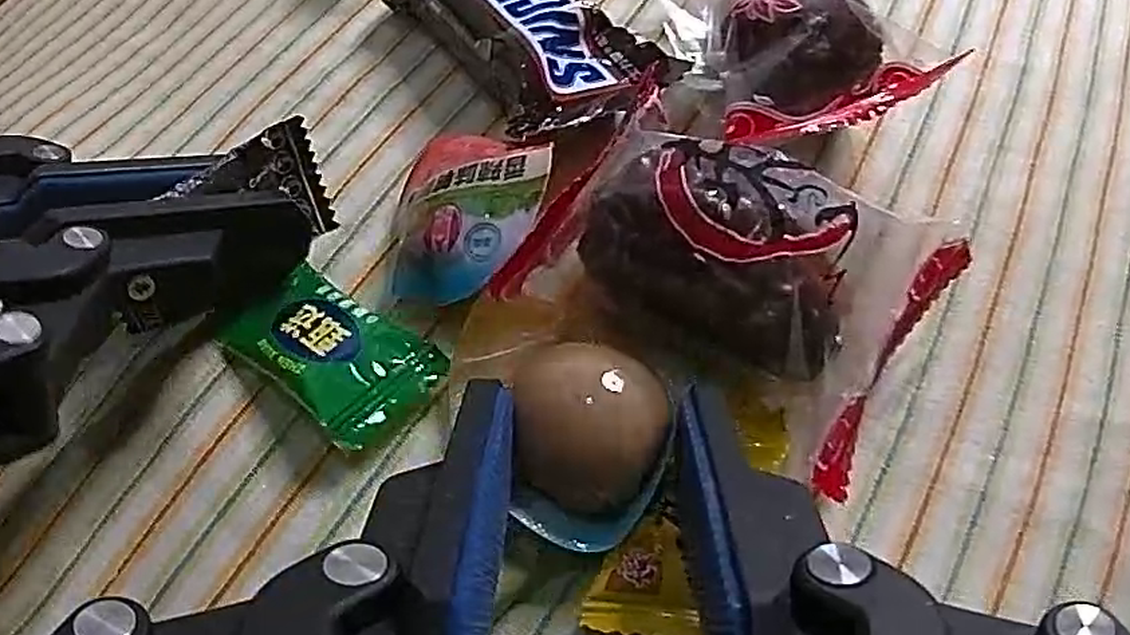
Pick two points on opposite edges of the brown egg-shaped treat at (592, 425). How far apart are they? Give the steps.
Actual size ≈ 2.6 cm
Opposite edges: (586, 344), (600, 512)
Size in pixels = √((600 − 586)² + (512 − 344)²) = 169 px
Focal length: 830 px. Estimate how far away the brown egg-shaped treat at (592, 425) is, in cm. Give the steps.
Depth = focal length × actual size / size in pixels = 830 × 2.6 / 169 = 12.8 cm
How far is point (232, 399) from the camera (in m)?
0.142
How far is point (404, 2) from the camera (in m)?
0.203
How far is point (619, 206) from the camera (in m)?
0.130
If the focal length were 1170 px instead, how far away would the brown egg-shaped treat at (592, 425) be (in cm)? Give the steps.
Depth = focal length × actual size / size in pixels = 1170 × 2.6 / 169 = 18.0 cm
